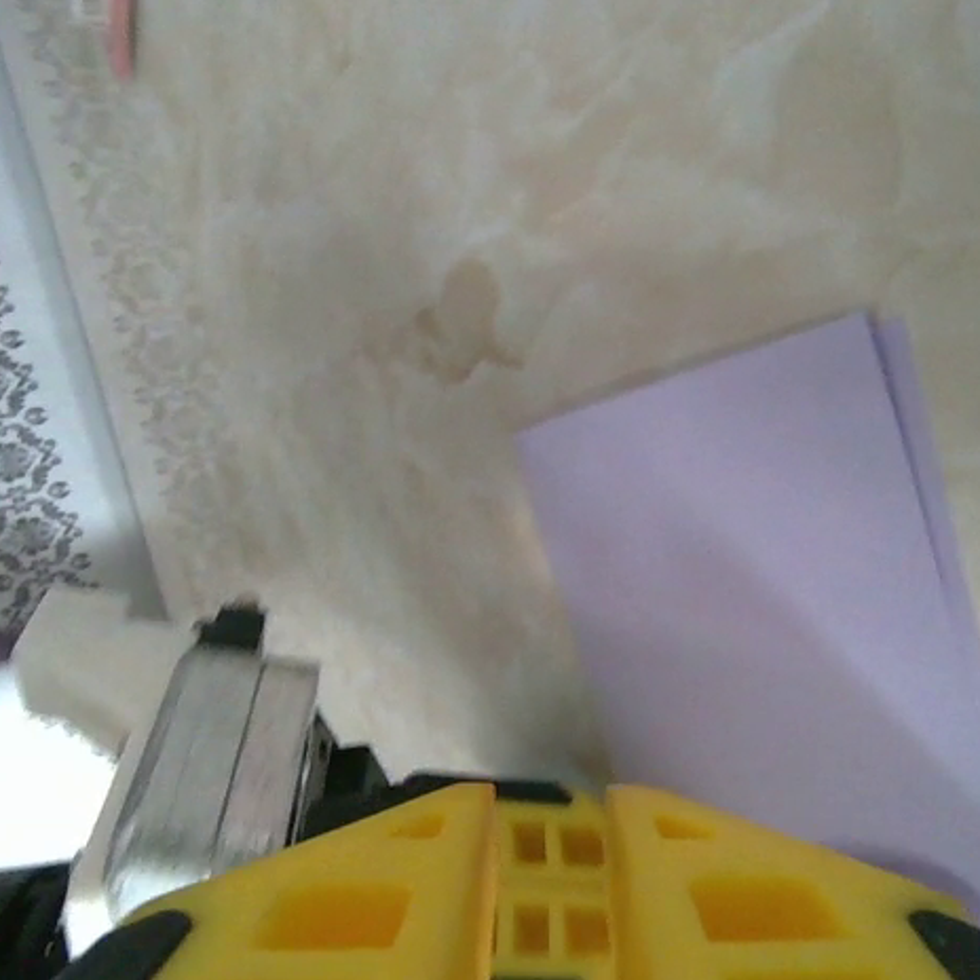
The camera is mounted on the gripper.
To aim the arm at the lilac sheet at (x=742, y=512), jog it 0.034m to the right and 0.009m up.
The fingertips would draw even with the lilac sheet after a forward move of 0.063m.
